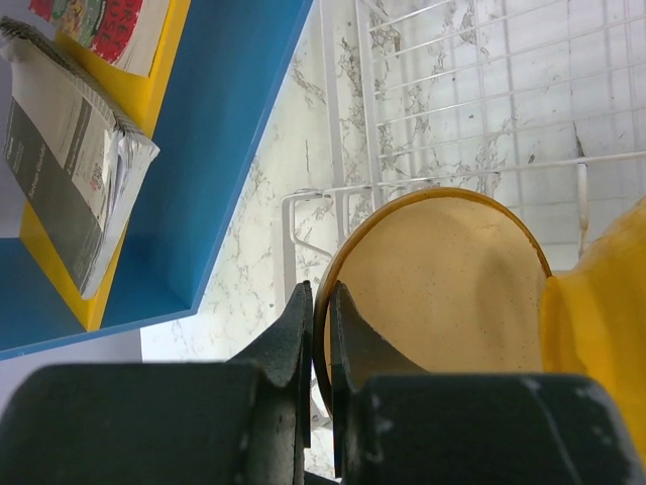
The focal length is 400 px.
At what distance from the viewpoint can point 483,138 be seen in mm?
322

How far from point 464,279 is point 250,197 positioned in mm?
340

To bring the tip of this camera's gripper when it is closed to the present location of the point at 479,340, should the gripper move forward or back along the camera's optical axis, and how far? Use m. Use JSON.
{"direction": "forward", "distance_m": 0.026}

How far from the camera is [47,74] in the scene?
393 millimetres

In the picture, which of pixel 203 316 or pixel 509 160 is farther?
pixel 203 316

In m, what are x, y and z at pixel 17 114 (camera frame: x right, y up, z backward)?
(-0.365, 0.152, -0.459)

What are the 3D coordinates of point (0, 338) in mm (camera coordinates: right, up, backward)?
(-307, -89, -367)

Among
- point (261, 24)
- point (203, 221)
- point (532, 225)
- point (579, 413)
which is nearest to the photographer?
point (579, 413)

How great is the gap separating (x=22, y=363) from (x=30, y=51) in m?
0.383

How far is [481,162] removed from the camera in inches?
12.75

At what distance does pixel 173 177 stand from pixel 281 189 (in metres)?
0.181

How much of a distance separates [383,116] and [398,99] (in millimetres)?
20

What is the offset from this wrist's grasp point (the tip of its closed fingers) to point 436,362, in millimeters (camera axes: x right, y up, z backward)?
(48, -32, -20)

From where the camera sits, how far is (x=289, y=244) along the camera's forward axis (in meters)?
0.442

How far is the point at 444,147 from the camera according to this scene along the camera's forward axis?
0.340 meters

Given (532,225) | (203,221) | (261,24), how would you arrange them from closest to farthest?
(532,225) → (261,24) → (203,221)

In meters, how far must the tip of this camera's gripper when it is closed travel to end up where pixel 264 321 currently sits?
0.334

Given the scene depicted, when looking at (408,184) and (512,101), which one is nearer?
(512,101)

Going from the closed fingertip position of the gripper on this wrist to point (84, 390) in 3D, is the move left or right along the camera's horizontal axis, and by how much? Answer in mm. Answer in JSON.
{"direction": "left", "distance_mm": 19}

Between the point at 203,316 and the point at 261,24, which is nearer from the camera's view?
the point at 261,24

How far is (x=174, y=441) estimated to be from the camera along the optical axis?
0.030m

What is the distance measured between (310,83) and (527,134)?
0.729 feet

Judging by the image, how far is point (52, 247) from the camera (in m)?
0.437

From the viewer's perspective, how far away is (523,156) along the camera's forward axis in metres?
0.306

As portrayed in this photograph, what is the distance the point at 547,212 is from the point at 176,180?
440 millimetres

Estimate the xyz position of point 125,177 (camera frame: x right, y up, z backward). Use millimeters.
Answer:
(-173, 57, -334)

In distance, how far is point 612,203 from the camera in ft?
0.905
